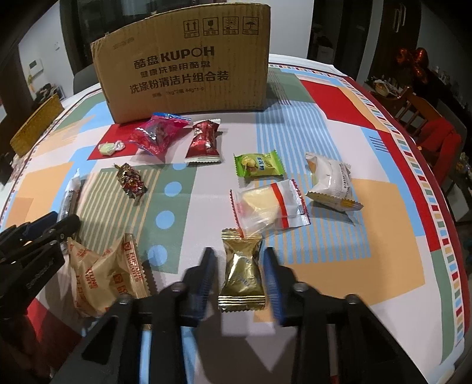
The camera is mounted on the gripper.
If you pull the white packet at x=332, y=183 toward the centre of the photo, on which side of it are you, right or left?
[A] left [B] right
[A]
If the photo is rotated 90 degrees clockwise, which ends up farther right: the white packet at x=332, y=183 or the gold-wrapped snack?
[A] the gold-wrapped snack [B] the white packet
[B]
If the green packet at x=258, y=164 tows the white packet at x=332, y=183 behind it, which way is the pair heading in the image, right or left?
[A] left [B] right
[A]
Cutting away the image from the top down, is the white packet at x=332, y=183 gone before the gold-wrapped snack?
[A] yes [B] no
[A]
